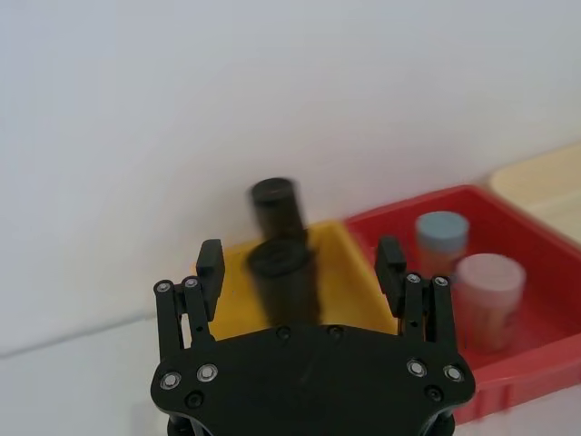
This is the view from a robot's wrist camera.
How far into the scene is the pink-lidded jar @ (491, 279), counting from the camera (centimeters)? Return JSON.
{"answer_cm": 30.2}
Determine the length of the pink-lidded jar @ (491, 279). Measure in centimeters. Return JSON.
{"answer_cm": 9.0}
